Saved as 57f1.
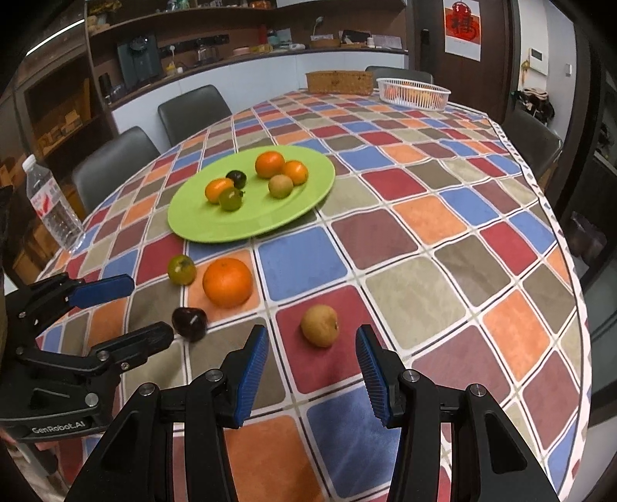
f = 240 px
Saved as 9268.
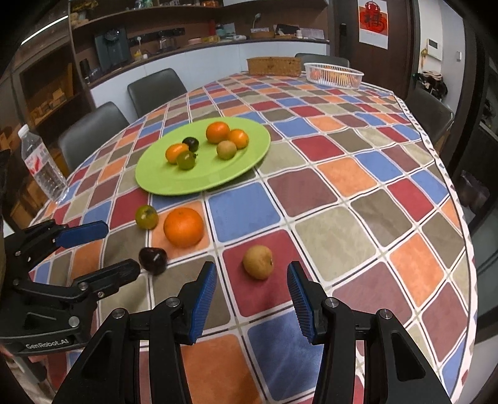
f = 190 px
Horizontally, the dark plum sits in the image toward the left.
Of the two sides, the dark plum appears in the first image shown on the left.
